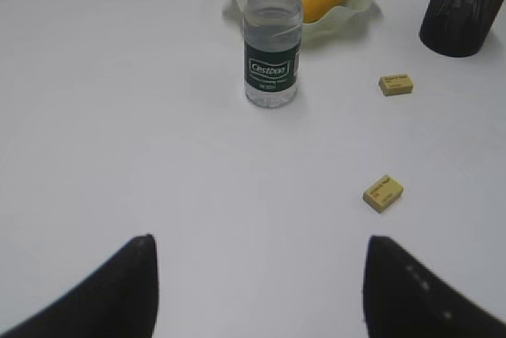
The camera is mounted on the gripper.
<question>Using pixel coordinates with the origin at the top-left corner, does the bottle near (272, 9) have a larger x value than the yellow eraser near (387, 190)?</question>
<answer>no</answer>
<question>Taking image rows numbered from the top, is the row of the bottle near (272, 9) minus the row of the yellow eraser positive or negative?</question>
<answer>negative</answer>
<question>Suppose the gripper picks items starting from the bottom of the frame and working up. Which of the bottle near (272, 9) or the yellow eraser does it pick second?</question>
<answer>the bottle</answer>
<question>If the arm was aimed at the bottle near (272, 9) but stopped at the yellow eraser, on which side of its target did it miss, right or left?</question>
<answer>right</answer>
